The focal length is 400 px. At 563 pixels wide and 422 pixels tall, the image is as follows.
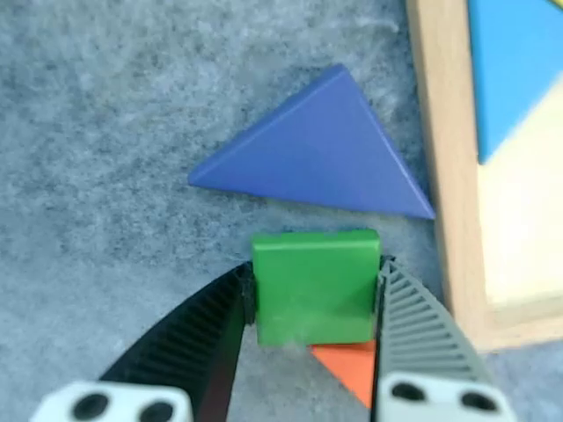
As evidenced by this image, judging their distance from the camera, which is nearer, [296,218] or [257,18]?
[257,18]

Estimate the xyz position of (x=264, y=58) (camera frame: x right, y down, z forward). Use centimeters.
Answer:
(-0.4, -3.6, 9.4)

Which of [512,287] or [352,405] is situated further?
[352,405]

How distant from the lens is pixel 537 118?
96mm

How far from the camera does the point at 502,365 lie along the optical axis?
0.433 ft

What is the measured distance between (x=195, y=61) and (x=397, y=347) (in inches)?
3.16

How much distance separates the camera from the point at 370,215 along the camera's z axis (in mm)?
111

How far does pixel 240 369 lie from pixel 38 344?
0.069m

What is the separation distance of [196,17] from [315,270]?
0.069 metres

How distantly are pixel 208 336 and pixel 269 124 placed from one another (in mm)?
52

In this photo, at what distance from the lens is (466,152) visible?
0.308 ft

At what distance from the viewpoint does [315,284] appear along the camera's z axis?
11.0 cm

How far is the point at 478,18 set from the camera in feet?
0.269

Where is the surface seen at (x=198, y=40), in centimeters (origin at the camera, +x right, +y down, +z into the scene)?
(-2.0, -4.0, 9.3)

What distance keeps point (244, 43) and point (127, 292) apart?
0.270ft

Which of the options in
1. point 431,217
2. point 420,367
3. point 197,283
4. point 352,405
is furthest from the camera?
point 352,405

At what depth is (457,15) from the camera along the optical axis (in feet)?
0.269

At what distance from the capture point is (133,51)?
0.310ft

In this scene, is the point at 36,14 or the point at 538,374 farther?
the point at 538,374

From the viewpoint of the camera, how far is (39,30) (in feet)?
0.305

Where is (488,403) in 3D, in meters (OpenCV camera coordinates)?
(0.037, 0.035, 0.072)

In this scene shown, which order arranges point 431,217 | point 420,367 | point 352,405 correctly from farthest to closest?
1. point 352,405
2. point 431,217
3. point 420,367

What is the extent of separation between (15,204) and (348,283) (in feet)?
0.316
